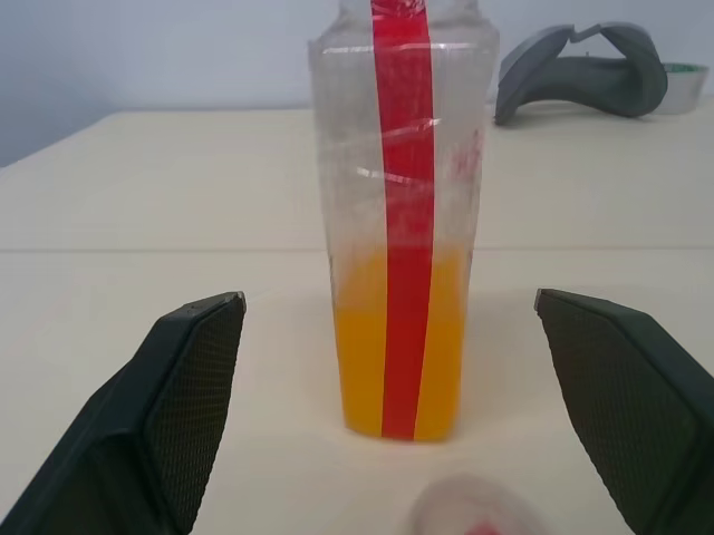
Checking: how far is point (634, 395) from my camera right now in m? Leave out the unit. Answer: 0.068
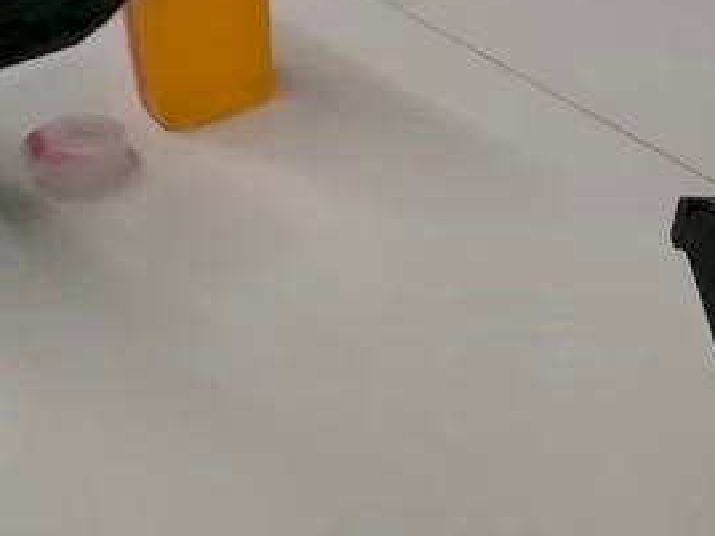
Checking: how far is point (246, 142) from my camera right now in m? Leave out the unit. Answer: 0.398
